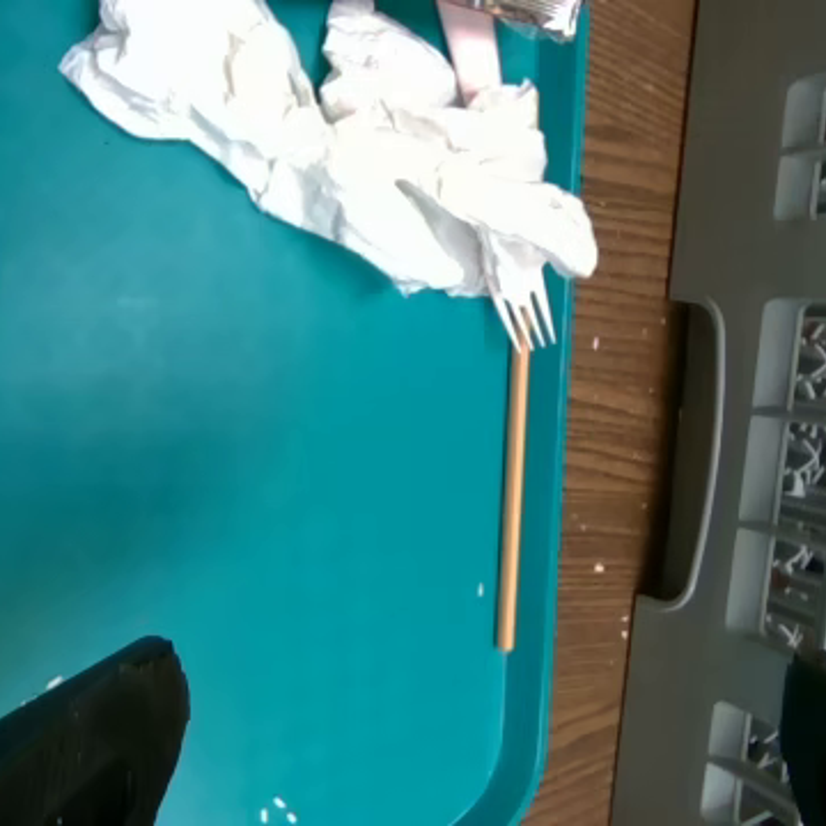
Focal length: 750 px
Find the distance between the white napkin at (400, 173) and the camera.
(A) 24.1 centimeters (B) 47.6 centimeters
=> (A)
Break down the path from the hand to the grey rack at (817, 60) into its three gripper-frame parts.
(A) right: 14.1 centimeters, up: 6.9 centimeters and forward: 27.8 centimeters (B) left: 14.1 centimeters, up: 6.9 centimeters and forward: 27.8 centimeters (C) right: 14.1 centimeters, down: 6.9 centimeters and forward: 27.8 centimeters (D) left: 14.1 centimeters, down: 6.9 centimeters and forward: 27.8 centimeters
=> (A)
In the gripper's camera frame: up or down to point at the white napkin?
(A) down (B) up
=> (B)
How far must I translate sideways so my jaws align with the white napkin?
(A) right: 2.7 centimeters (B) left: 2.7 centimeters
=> (B)
